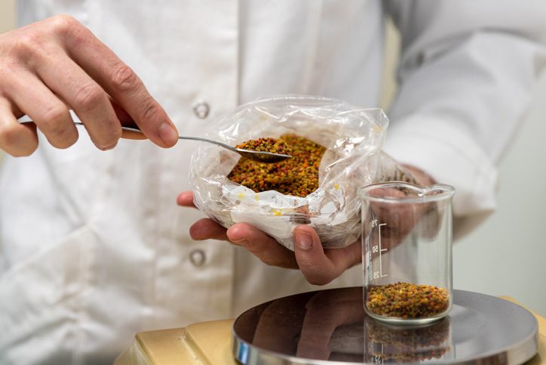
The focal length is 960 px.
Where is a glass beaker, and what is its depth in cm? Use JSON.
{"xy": [407, 251], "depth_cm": 48.8}
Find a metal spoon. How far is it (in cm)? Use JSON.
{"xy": [241, 152], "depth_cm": 53.6}
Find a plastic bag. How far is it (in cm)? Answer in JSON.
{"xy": [334, 169], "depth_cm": 52.0}
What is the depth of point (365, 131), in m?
0.545
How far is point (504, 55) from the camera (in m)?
0.663
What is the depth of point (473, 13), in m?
0.667
